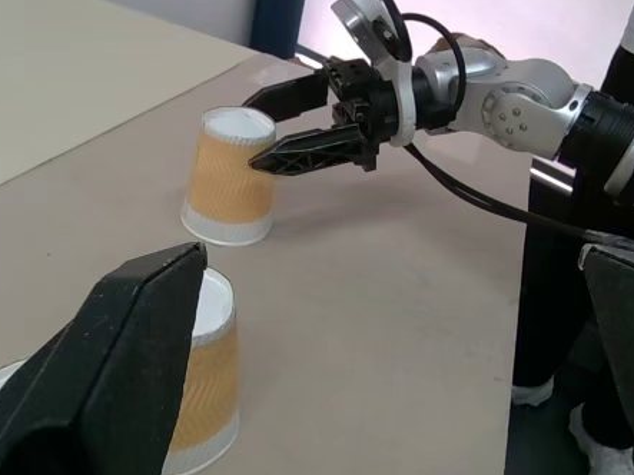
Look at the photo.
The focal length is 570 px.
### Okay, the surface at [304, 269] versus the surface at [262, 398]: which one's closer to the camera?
the surface at [262, 398]

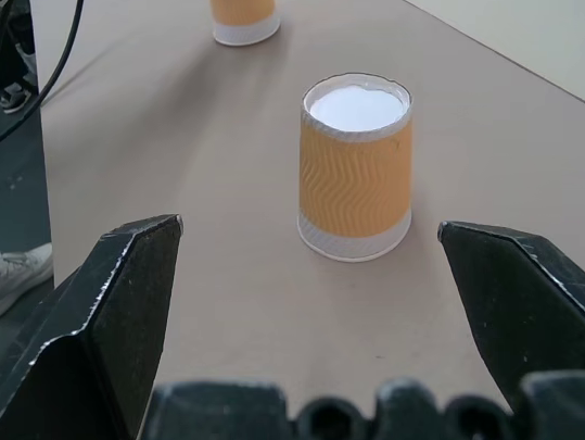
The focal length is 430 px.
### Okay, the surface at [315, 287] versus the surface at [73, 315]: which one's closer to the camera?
the surface at [73, 315]

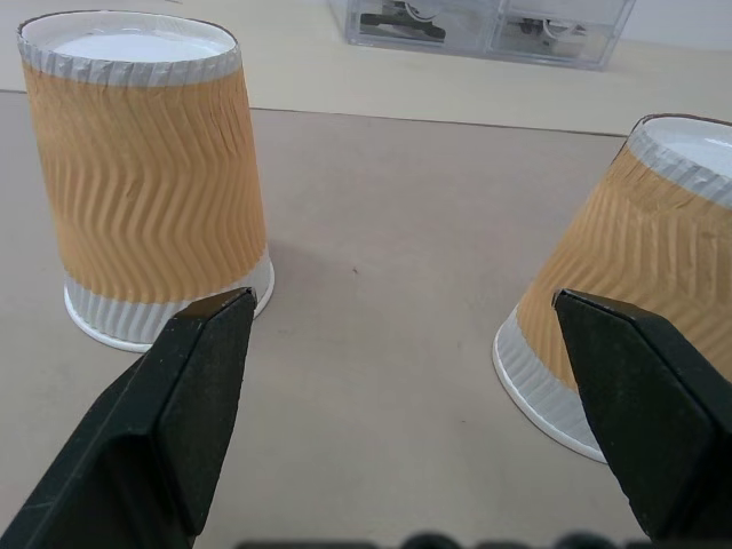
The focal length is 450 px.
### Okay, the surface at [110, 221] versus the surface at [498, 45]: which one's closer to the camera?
the surface at [110, 221]

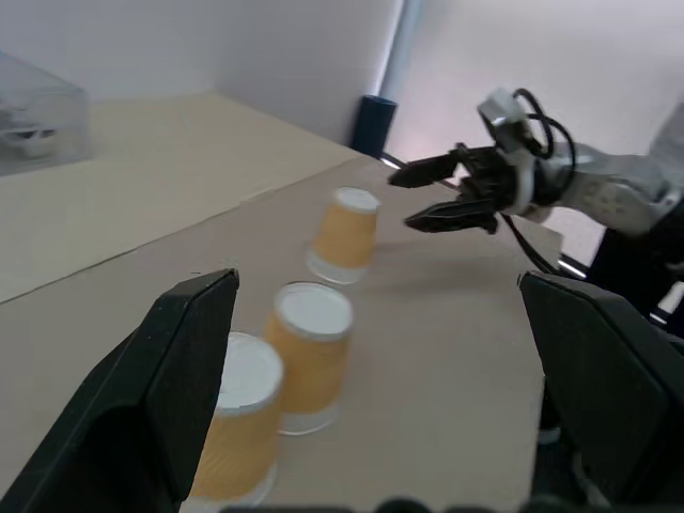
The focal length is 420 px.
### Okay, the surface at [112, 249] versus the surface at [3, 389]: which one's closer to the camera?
the surface at [3, 389]

